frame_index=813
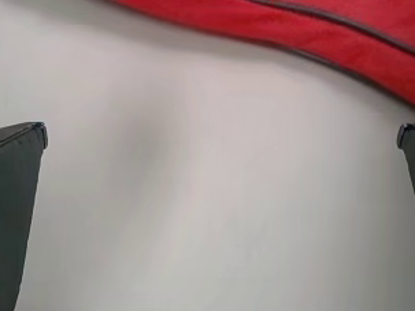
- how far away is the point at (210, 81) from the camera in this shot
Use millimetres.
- Close to 207 mm.
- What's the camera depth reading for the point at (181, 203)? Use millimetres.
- 186 mm from the camera.
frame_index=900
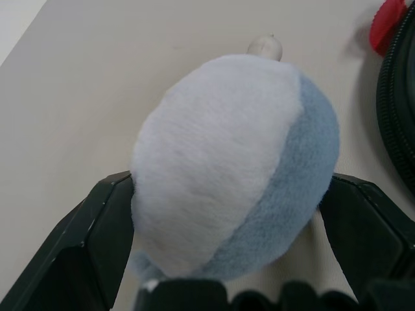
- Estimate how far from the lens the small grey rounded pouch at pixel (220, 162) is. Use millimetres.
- Depth: 72 mm.
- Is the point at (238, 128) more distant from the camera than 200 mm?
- no
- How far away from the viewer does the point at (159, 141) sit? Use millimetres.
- Looks like 81 mm.
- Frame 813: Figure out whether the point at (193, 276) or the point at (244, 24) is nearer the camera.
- I'd say the point at (193, 276).
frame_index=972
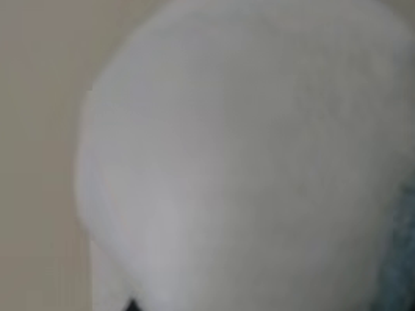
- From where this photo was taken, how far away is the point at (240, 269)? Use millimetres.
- That's 60 mm.
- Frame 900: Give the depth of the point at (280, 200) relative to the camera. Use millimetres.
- Estimated at 73 mm.
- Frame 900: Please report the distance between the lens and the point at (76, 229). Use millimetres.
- It's roughly 62 mm from the lens.
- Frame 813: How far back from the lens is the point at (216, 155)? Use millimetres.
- Looks like 196 mm.
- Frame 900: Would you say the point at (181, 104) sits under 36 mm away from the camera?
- no
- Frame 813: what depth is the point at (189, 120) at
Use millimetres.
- Approximately 198 mm.
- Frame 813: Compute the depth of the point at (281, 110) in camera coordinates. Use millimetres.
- Around 211 mm.
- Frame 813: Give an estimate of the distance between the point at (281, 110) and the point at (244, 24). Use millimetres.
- Best guess: 37 mm.
